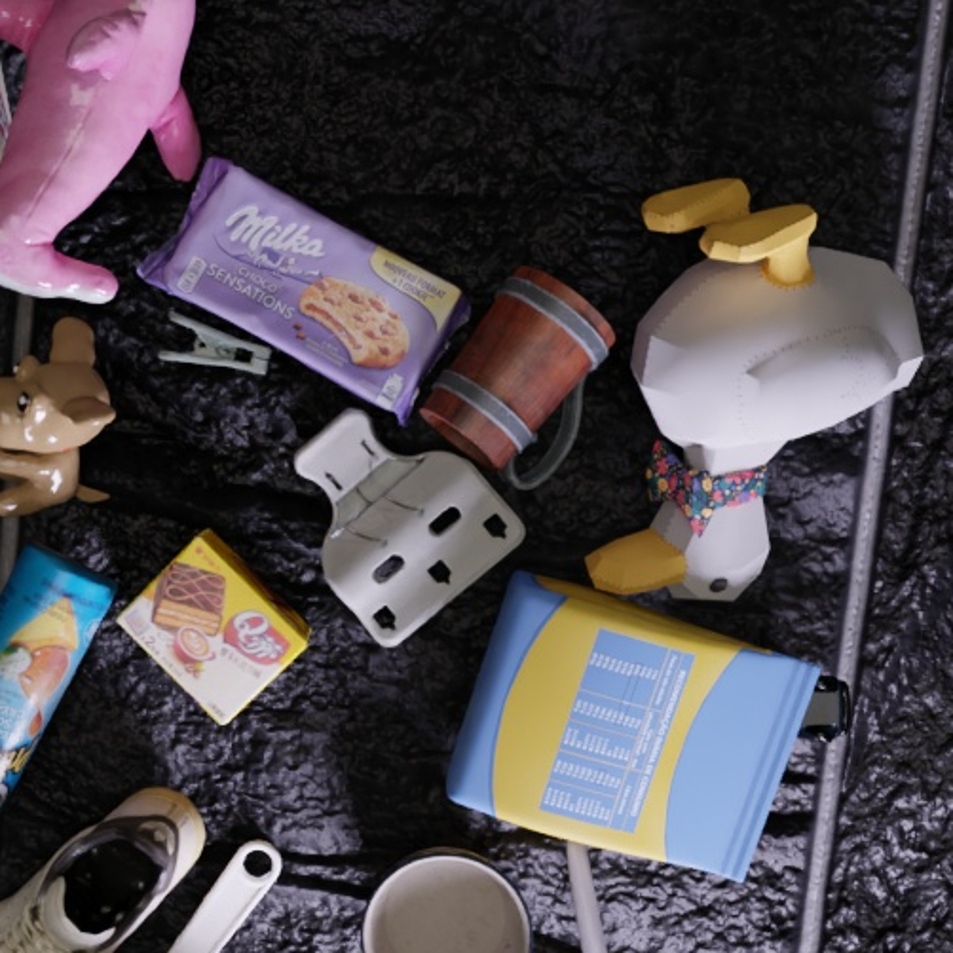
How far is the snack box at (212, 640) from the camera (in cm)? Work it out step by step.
Endpoints: (159, 572), (270, 683)
True size ≈ 10.7 cm
Size in the image = √((270 − 159)² + (683 − 572)²) = 157 px
Focal length ≈ 1740 px
Depth = focal length × true size ÷ size in the image = 1740 × 10.7 ÷ 157 = 118.6 cm
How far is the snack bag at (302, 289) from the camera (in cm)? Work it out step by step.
Endpoints: (184, 218), (438, 357)
True size ≈ 19.2 cm
Size in the image = √((438 − 184)² + (357 − 218)²) = 290 px
Depth = focal length × true size ÷ size in the image = 1740 × 19.2 ÷ 290 = 115.2 cm
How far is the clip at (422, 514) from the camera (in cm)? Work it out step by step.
Endpoints: (325, 427), (463, 592)
True size ≈ 14.6 cm
Size in the image = √((463 − 325)² + (592 − 427)²) = 215 px
Depth = focal length × true size ÷ size in the image = 1740 × 14.6 ÷ 215 = 118.2 cm
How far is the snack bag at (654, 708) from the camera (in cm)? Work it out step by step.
Endpoints: (476, 682), (779, 785)
True size ≈ 21.1 cm
Size in the image = √((779 − 476)² + (785 − 682)²) = 320 px
Depth = focal length × true size ÷ size in the image = 1740 × 21.1 ÷ 320 = 114.7 cm
